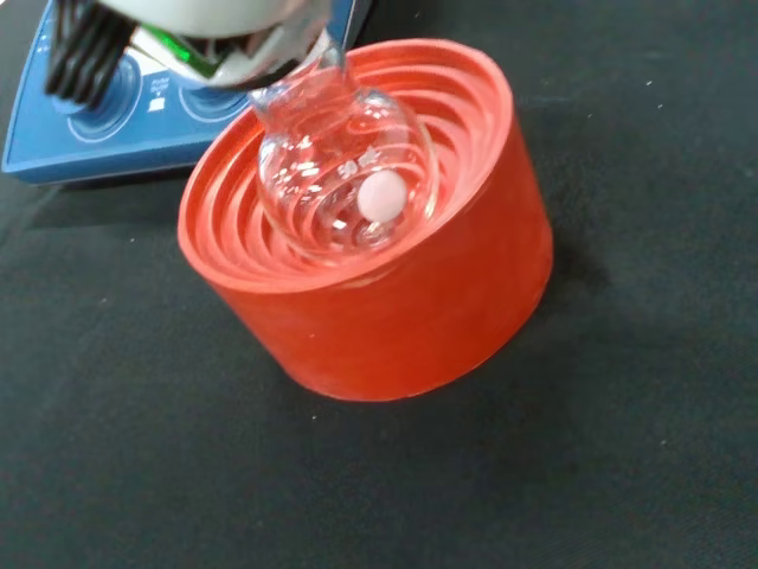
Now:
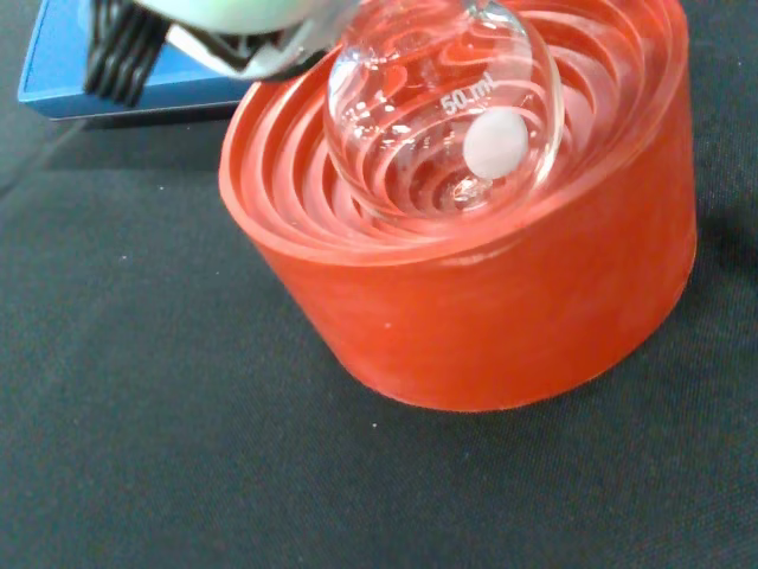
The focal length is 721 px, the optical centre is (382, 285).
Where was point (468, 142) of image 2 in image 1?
[360, 197]
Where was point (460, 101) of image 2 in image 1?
[357, 165]
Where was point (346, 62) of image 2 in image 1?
[269, 142]
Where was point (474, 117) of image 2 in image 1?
[366, 177]
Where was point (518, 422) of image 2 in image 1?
[421, 404]
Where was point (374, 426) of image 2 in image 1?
[314, 418]
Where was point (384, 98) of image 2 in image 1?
[300, 167]
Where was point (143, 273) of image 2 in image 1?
[121, 312]
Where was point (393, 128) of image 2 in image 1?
[309, 188]
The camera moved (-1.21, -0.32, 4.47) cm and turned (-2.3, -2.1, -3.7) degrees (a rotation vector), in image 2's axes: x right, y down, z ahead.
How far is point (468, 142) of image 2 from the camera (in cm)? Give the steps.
In image 1: (360, 197)
Lens distortion: small
Without the rotation = (360, 197) rotated by (2.3, 2.1, 3.7) degrees = (393, 167)
Disparity in x = 393 - 468 = -75 px
Pixels from centre = 393 - 382 = 11 px
Depth = (focal length · move right - pixels from centre · move ahead) / disparity = (721 · (-1.21) - 11 · 4.47) / (-75) = (-872.41 - 49.17) / (-75) = -921.58 / (-75) = 12.3 cm
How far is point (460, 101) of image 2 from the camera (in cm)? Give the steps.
In image 1: (357, 165)
Lens distortion: small
Without the rotation = (357, 165) rotated by (2.3, 2.1, 3.7) degrees = (392, 135)
Disparity in x = 392 - 460 = -68 px
Pixels from centre = 392 - 382 = 10 px
Depth = (focal length · move right - pixels from centre · move ahead) / disparity = (721 · (-1.21) - 10 · 4.47) / (-68) = (-872.41 - 44.7) / (-68) = -917.11 / (-68) = 13.5 cm
